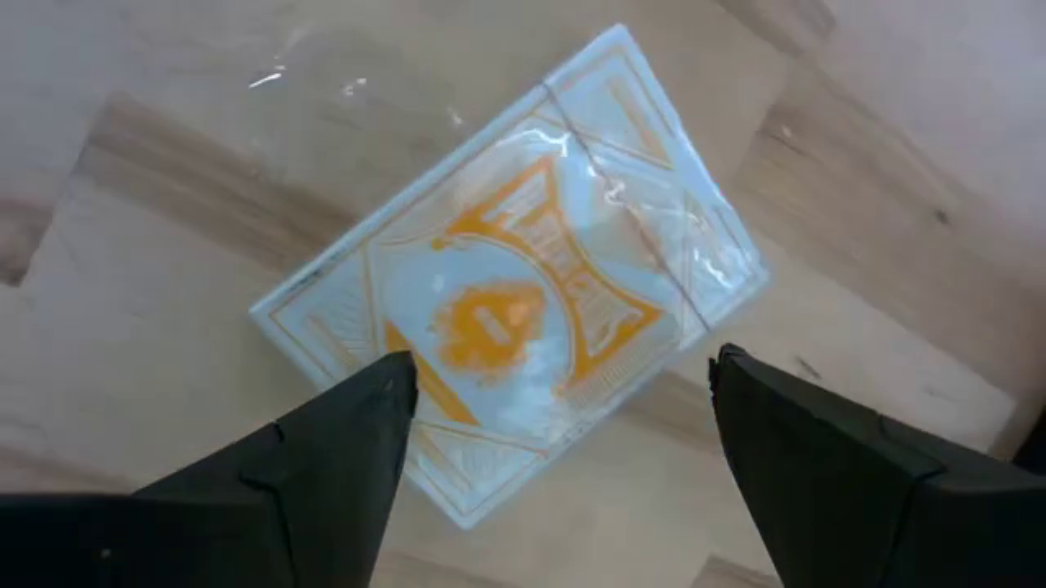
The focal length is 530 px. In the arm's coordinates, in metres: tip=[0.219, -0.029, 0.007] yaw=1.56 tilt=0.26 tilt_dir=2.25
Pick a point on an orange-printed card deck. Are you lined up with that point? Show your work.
Orange-printed card deck: at (509, 311)
Spot straight below the gripper: (557, 363)
Gap right in the image ≈ -0.011 m
Gap up in the image ≈ 0.013 m
Image right, in the arm's axes = (cos(yaw), sin(yaw)) = (cos(1.56), sin(1.56)) = (0.011, 1.000)
Image up, in the arm's axes = (-sin(yaw), cos(yaw)) = (-1.000, 0.011)
Move = gap right × image right + gap up × image up = -0.011 × (0.011, 1.000) + 0.013 × (-1.000, 0.011) = (-0.013, -0.011) m
New position = tip + move = (0.219, -0.029) + (-0.013, -0.011) = (0.206, -0.040) m
Distance to move = √((-0.013)² + (-0.011)²) = 0.017 m
Lined up (within 0.02 m)? 0.017 < 0.02, so yes
